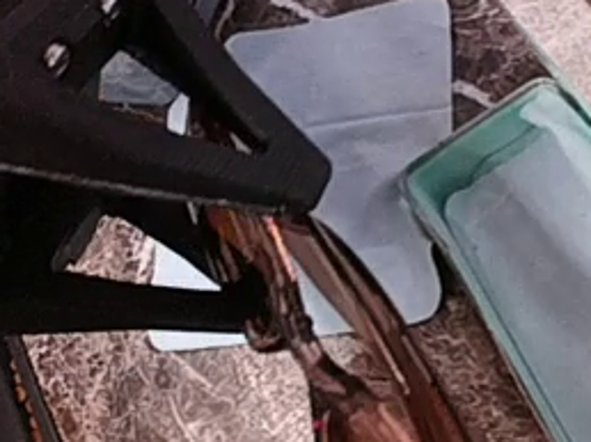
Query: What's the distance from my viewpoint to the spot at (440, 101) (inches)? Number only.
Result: 11.4
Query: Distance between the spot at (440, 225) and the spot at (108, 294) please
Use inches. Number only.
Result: 4.6
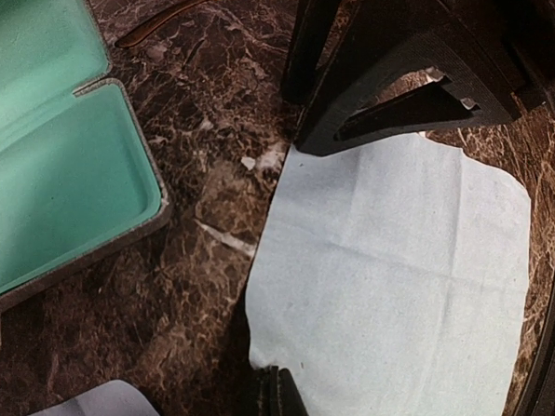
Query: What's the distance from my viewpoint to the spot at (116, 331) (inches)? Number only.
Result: 4.0
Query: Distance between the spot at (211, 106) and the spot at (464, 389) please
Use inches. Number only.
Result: 6.6
